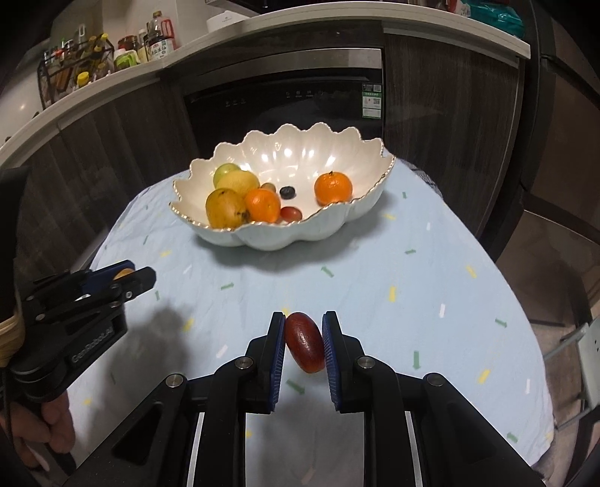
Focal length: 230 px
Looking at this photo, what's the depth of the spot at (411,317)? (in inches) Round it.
7 in
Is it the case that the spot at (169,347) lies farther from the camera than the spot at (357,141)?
No
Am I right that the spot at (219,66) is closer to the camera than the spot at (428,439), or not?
No
